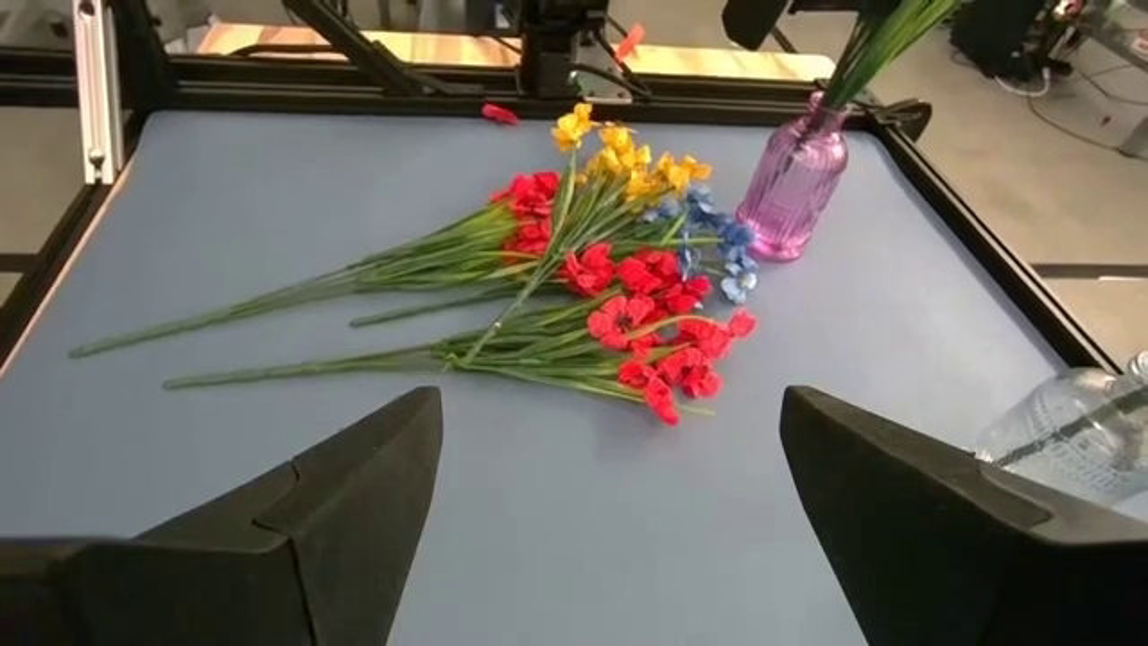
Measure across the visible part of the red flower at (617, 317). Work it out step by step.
True size ≈ 3.3 cm
Opposite edges: (602, 342), (629, 298)
Size in the image = √((629 - 602)² + (342 - 298)²) = 52 px
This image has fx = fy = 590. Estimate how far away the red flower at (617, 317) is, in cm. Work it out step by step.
Distance from the camera = focal length × true size / size in the image = 590 × 3.3 / 52 = 37.4 cm
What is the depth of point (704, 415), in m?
0.376
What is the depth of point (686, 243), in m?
0.431
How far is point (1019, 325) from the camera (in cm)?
47.1
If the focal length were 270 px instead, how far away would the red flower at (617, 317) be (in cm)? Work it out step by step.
Distance from the camera = focal length × true size / size in the image = 270 × 3.3 / 52 = 17.1 cm
